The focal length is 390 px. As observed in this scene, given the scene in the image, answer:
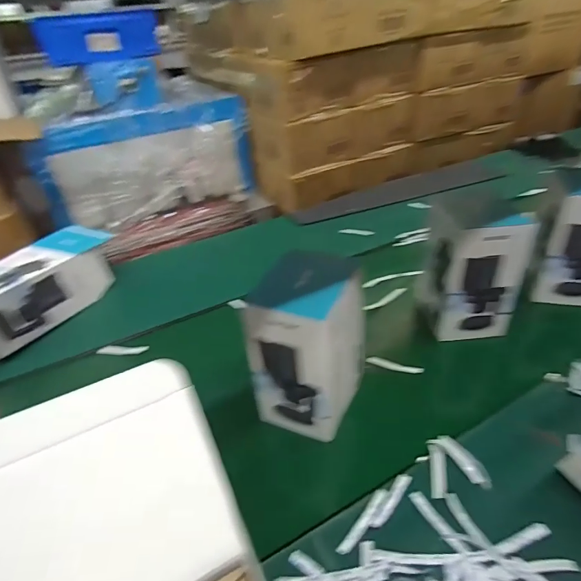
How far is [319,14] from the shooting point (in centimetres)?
112.9

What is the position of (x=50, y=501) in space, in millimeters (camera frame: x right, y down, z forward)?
(-140, 123, 229)

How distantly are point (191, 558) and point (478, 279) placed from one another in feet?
1.96

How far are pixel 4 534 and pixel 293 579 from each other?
0.33 m

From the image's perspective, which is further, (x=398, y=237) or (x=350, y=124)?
(x=350, y=124)

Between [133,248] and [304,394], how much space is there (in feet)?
3.47

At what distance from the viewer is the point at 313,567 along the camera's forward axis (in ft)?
1.45

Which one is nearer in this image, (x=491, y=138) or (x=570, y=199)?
(x=570, y=199)

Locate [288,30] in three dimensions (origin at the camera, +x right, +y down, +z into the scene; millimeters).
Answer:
(-7, -770, 1159)

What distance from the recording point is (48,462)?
0.754 ft

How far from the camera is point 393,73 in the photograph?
132.7 cm

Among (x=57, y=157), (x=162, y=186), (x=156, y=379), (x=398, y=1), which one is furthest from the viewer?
(x=162, y=186)

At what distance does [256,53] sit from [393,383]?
1.27m

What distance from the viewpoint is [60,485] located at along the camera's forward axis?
0.759 ft

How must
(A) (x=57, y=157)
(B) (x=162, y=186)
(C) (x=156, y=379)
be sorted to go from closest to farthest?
(C) (x=156, y=379), (A) (x=57, y=157), (B) (x=162, y=186)

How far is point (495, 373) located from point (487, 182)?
0.71 m

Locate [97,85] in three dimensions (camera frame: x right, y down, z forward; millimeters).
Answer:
(-684, -728, 1386)

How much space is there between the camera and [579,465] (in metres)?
0.47

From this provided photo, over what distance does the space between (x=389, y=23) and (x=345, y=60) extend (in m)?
0.17

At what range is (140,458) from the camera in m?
0.24

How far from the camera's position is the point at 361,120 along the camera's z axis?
54.33 inches

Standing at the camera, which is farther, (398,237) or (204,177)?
(204,177)

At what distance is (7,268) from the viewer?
0.85 m
